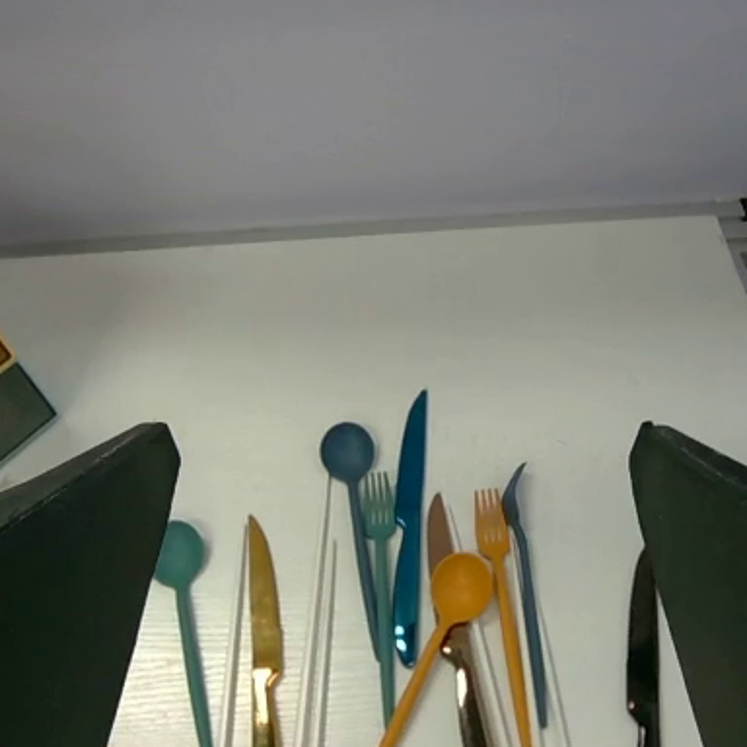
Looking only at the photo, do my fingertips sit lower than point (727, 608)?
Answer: No
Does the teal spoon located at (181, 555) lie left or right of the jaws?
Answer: Left
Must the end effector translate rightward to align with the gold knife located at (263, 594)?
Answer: No
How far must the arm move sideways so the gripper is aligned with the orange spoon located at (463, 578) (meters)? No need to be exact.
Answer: Right 0.04 meters
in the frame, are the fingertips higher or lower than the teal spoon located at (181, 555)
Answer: Higher
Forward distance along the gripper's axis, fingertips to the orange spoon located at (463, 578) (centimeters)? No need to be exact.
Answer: 13 centimeters
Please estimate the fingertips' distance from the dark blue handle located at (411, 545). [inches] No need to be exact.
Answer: 16 inches
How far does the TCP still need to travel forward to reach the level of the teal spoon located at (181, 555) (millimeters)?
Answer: 153 millimeters
